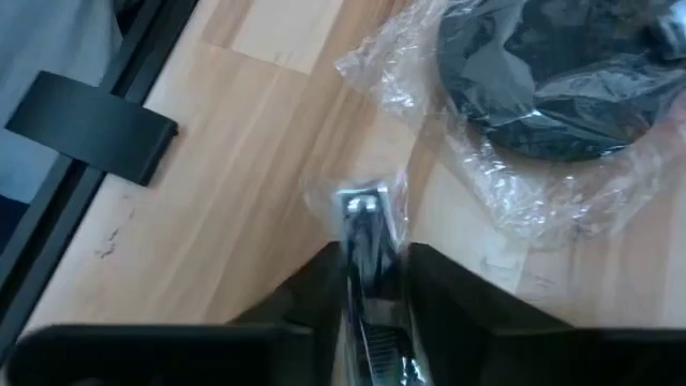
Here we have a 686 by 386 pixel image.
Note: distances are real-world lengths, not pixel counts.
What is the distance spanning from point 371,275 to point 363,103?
46 mm

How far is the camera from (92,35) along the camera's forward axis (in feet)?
0.345

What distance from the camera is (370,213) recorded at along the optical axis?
0.089m

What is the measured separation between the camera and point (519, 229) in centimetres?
8.9

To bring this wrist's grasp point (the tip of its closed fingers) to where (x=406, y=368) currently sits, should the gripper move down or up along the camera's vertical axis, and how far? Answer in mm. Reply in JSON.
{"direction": "down", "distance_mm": 25}

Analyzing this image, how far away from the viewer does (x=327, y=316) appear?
2.77 inches

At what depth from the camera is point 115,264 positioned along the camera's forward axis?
0.094 meters

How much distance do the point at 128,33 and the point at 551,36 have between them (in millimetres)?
121

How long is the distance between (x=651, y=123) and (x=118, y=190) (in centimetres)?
14.3

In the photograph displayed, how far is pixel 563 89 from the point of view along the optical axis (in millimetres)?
89

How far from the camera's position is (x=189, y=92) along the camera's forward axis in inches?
3.95

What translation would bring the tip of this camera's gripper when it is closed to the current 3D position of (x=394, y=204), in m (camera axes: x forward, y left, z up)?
(-0.018, -0.003, 0.016)

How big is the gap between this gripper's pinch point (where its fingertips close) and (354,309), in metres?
0.025

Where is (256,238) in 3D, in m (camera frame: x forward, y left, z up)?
(0.093, 0.023, -0.012)

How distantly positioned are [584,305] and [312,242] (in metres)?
0.070

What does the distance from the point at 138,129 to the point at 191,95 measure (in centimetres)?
1.7

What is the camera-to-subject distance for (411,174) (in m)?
0.093

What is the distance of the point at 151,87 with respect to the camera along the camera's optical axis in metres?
0.102

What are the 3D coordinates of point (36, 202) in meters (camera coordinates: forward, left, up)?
(0.097, 0.086, -0.002)

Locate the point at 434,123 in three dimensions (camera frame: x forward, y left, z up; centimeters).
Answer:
(9.5, -2.5, 1.9)

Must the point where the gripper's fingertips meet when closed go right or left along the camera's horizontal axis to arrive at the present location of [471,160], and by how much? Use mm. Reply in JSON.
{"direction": "right", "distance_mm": 24}

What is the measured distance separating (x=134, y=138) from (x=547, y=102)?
0.112 metres
